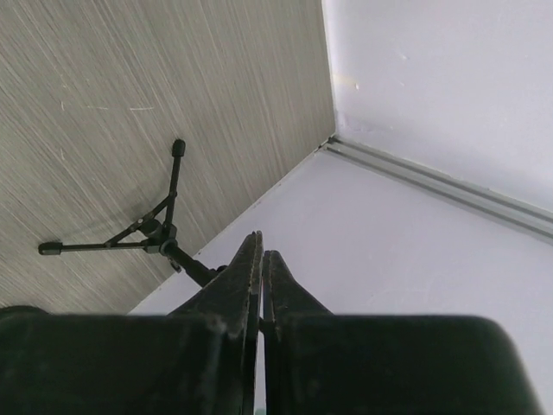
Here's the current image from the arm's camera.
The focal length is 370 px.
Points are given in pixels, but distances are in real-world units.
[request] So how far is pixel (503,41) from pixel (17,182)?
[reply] 549mm
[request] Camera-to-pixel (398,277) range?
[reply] 534mm
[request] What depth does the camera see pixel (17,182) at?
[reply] 351mm
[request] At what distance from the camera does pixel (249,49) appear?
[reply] 485mm
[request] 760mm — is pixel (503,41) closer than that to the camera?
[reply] Yes
